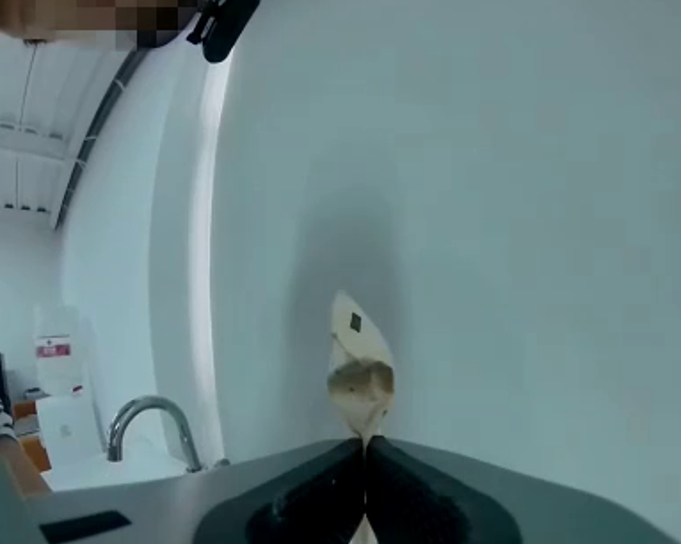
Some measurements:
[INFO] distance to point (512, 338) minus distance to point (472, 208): -2.0 inches
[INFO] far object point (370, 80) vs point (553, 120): point (370, 80)
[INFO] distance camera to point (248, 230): 24.6 inches
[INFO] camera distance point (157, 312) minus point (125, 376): -3.7 inches
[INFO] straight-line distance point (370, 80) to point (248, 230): 16.6 inches
